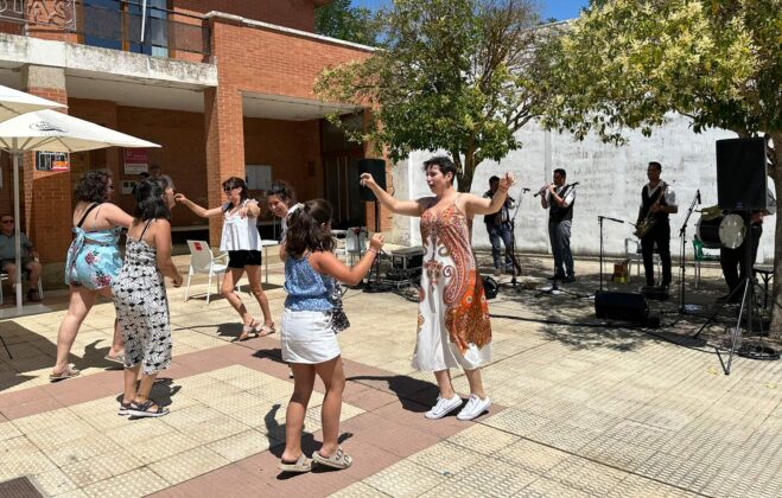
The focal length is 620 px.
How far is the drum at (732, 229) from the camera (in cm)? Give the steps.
Edges: (732, 213), (732, 249)
True size ~ 36.0 cm
Apparent size = 249 - 213 = 36 px
Distance = focal length * true size / apparent size = 620 * 36.0 / 36 = 620.0 cm
